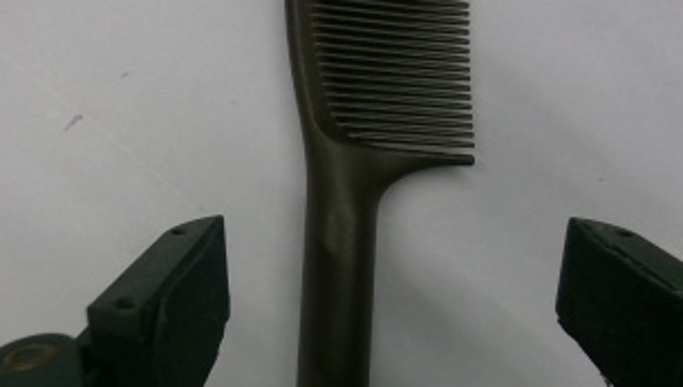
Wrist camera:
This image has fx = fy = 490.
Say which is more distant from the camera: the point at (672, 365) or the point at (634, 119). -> the point at (634, 119)
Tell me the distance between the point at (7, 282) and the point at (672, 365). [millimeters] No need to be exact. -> 150 millimeters
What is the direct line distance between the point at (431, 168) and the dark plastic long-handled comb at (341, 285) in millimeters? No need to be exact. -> 41 millimeters
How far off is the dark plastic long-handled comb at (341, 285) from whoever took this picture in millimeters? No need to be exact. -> 124 millimeters
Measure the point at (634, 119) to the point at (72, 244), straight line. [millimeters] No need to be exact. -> 161 millimeters
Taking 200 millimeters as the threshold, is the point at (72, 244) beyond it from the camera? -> no
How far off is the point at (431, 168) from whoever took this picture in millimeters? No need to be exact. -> 136 millimeters
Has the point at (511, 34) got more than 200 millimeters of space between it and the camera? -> no
